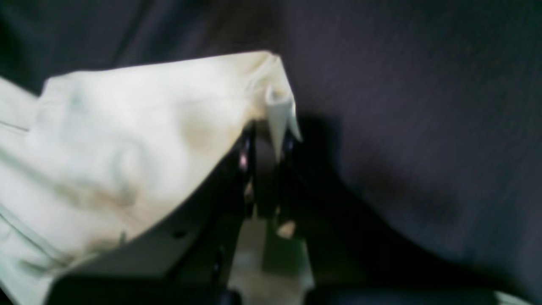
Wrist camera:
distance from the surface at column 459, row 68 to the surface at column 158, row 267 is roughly 12.4 centimeters
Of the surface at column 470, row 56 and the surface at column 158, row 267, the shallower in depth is the surface at column 158, row 267.
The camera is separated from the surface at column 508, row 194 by 10.0 centimeters.
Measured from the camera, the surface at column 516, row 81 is 9.0 centimeters away.
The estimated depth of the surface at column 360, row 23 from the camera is 9.8 centimeters.
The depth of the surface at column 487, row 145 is 9.7 centimeters.
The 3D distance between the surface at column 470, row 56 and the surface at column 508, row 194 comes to 6.2 centimeters.
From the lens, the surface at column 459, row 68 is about 9.4 centimeters away.
